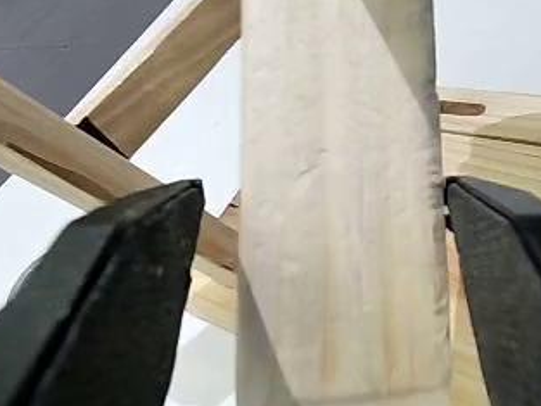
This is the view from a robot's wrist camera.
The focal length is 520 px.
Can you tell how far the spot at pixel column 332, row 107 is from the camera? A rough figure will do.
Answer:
approximately 9 centimeters
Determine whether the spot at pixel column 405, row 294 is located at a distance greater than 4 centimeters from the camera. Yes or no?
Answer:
yes
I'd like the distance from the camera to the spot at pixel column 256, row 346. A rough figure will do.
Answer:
approximately 9 centimeters
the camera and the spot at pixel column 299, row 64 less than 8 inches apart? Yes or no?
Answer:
yes
